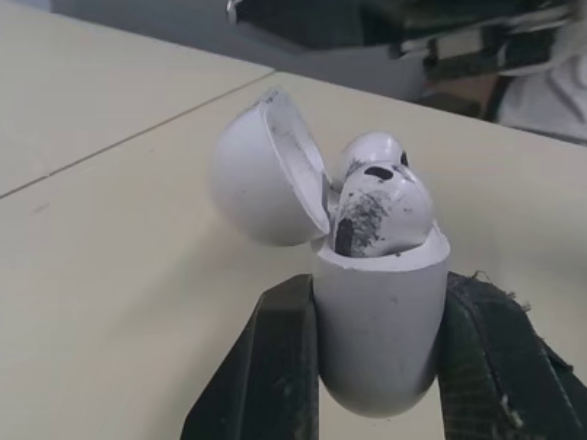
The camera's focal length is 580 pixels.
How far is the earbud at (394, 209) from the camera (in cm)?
8.0
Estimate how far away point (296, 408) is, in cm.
6.4
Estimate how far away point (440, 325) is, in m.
0.082
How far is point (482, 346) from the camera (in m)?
0.070
